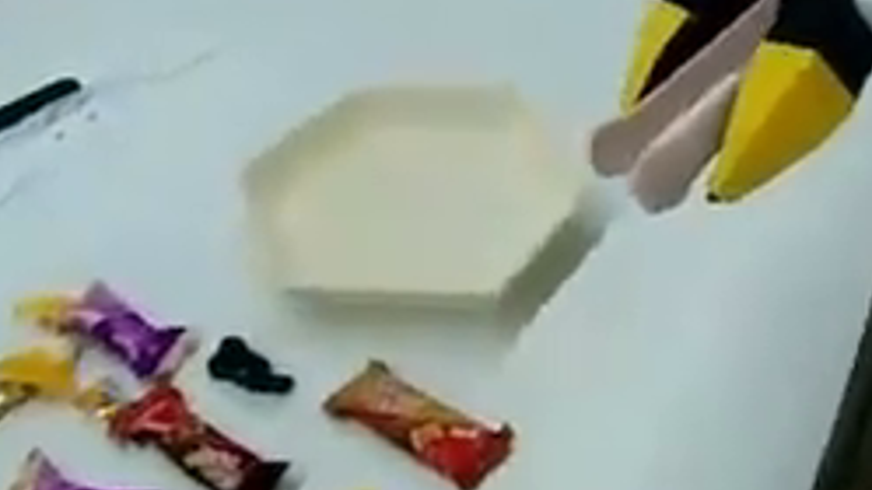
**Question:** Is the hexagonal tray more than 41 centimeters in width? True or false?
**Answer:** False.

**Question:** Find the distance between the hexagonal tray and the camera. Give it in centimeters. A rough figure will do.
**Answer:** Somewhere near 46 centimeters.

